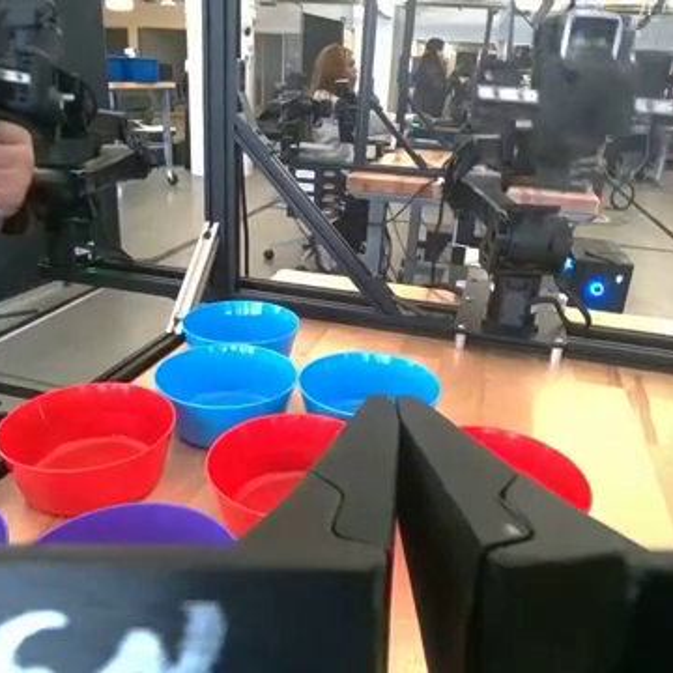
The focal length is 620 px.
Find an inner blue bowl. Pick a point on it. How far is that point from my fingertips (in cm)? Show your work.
Where the fingertips would meet: at (382, 442), depth ≈ 10.9 cm
Inner blue bowl: at (346, 376), depth ≈ 48.3 cm
Ahead = object depth - fingertip depth = 48.3 - 10.9 = 37.4 cm
Right of the fingertips ≈ 0.9 cm
Down from the fingertips ≈ 1.3 cm
Straight-line distance = √(ahead² + right² + down²) = √(37.4² + 0.9² + 1.3²) = 37.4 cm
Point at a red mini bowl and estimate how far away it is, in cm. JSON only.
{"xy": [85, 436], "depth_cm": 42.1}
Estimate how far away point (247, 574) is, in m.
0.036
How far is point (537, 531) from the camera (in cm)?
6.4
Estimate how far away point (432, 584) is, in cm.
8.3
